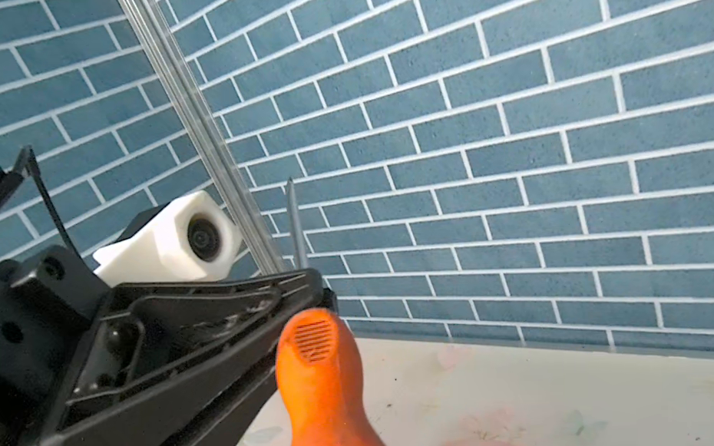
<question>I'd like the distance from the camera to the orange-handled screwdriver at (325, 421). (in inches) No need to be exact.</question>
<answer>5in</answer>
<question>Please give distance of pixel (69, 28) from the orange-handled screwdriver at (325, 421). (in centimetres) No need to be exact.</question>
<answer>80cm</answer>
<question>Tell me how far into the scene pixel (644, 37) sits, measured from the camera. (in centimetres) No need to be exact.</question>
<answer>44cm</answer>
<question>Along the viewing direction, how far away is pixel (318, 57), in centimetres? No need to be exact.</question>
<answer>69cm</answer>
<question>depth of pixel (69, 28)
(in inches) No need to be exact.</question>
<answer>31in</answer>
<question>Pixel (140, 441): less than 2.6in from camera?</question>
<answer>no</answer>
